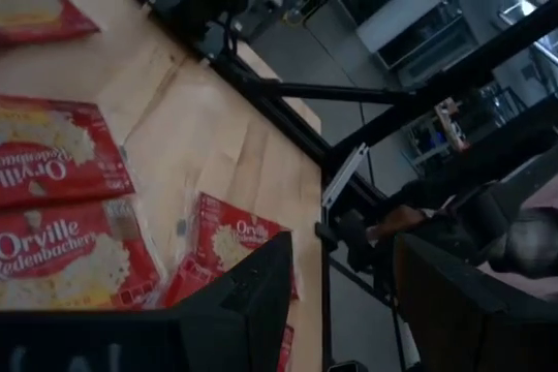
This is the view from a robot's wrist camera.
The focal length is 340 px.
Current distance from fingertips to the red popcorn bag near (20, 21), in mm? 414
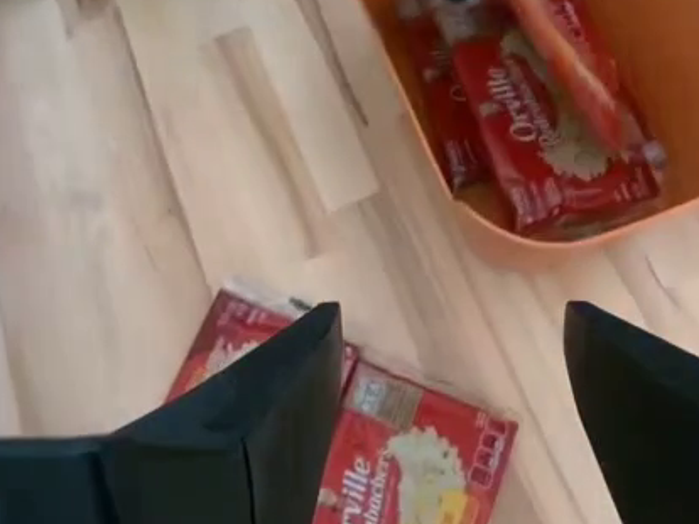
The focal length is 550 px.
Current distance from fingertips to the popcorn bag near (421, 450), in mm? 245
